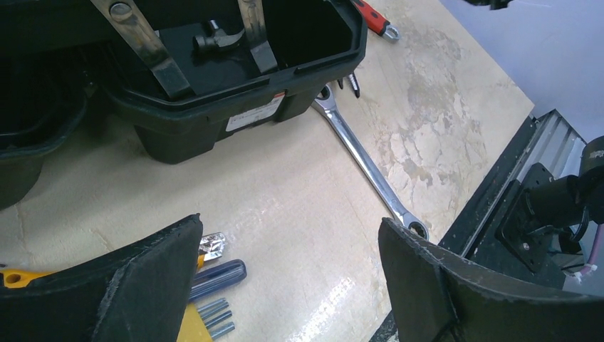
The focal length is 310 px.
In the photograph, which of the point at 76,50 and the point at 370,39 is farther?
the point at 370,39

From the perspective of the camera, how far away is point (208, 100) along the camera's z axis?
188 millimetres

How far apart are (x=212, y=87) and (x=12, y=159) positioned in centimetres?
20.4

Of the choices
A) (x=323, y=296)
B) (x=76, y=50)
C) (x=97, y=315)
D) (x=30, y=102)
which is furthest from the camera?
(x=323, y=296)

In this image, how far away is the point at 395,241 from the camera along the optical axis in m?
0.12

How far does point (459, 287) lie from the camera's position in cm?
7.3

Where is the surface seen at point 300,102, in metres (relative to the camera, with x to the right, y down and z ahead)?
(-0.006, -0.070, 0.305)

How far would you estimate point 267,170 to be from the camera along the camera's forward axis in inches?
12.07

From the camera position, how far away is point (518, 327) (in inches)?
2.06

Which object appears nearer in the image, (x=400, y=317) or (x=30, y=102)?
(x=400, y=317)

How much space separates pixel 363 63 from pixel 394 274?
380 millimetres

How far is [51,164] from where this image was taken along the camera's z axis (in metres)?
0.23

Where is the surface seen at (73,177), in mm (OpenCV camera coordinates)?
(-183, 3, 236)

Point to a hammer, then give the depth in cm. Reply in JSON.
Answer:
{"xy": [214, 39], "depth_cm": 31.6}

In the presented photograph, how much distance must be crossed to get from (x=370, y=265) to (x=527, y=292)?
0.832ft

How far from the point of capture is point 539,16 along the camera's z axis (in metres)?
0.55

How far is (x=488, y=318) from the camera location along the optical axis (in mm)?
61

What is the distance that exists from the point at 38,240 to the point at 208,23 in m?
0.25
